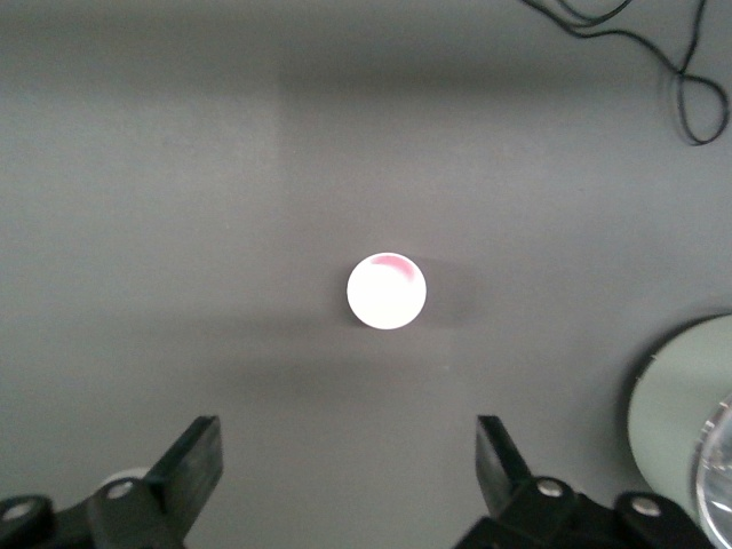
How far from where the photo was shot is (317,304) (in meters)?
0.524

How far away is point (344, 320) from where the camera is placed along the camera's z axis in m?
0.524

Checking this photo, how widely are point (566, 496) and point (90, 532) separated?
10.7 cm

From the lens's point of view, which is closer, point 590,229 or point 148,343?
point 590,229

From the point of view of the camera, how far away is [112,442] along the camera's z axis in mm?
569

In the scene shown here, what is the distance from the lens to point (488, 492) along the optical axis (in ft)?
0.437

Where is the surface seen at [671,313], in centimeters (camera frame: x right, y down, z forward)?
(34.2, 4.3, 49.6)

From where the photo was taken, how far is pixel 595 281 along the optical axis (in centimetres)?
49.7

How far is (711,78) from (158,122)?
0.606 metres

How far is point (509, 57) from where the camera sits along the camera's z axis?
472mm

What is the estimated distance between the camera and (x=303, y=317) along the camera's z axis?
52.7 cm

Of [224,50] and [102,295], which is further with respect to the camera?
[102,295]

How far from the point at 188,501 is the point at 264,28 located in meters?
0.498

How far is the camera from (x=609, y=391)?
1.685ft

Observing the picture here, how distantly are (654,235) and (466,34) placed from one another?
301 mm

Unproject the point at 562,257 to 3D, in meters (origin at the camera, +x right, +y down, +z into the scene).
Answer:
(0.217, -0.021, 0.497)

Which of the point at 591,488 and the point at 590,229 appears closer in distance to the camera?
the point at 590,229

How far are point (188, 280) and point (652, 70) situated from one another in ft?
1.864

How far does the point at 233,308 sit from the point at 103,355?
18.4 cm

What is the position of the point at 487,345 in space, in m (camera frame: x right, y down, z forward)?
(0.139, 0.081, 0.517)

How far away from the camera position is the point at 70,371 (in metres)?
0.560
